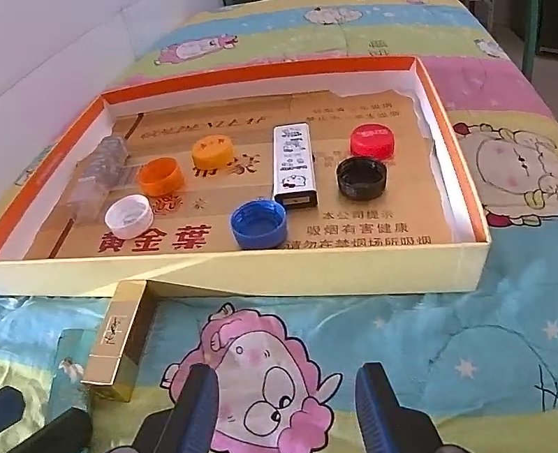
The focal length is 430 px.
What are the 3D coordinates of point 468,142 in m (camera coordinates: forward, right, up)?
(0.288, 0.138, 0.063)

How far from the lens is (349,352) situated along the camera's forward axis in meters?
0.179

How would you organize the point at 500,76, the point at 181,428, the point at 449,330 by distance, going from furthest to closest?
1. the point at 500,76
2. the point at 449,330
3. the point at 181,428

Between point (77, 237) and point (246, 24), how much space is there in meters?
0.479

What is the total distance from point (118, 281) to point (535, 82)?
1817mm

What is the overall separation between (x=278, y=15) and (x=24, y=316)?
0.583m

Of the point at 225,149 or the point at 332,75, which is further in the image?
the point at 332,75

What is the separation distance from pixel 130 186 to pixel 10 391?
17.5 cm

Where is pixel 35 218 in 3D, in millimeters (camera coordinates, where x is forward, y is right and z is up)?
(289, -185, 10)

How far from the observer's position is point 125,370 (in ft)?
0.588

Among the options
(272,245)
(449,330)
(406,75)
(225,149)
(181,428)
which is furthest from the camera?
(406,75)

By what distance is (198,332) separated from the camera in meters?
0.201

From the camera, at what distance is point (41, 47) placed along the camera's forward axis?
0.408 meters

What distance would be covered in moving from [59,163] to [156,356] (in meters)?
0.213

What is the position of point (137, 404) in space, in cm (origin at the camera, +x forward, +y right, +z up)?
(17.5, -6.5, -7.9)

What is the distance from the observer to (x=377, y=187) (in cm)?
24.7

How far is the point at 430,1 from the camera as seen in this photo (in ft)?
2.017

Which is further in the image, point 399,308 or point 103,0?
point 103,0

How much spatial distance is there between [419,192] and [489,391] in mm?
131

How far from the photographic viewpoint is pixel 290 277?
0.197m

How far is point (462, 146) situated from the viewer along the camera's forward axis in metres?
0.285

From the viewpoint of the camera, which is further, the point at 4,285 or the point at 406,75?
the point at 406,75

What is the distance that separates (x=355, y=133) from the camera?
0.927ft
